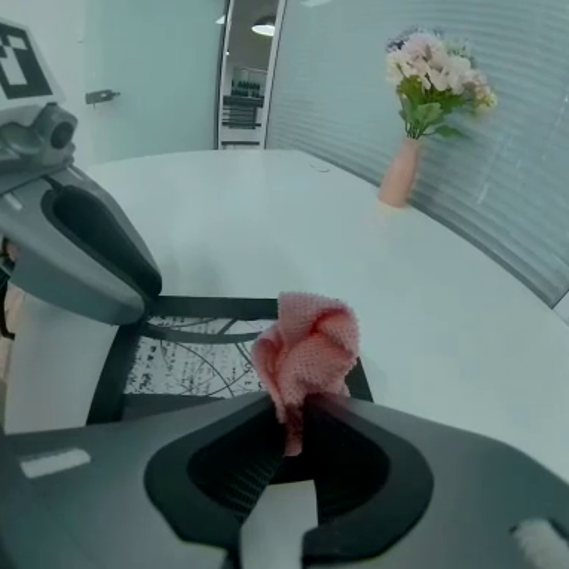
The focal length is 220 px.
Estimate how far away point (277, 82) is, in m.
0.707
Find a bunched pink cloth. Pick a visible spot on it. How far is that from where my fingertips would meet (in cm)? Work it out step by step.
Where the fingertips would meet: at (280, 385), depth ≈ 10.7 cm
Bunched pink cloth: at (309, 345), depth ≈ 8.6 cm
Forward = object depth - fingertip depth = 8.6 - 10.7 = -2.1 cm
Right of the fingertips ≈ 1.3 cm
Down from the fingertips ≈ -2.7 cm
Total distance = √(forward² + right² + down²) = √((-2.1)² + 1.3² + (-2.7)²) = 3.7 cm
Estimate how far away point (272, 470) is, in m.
0.073
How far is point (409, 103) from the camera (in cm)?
26.5
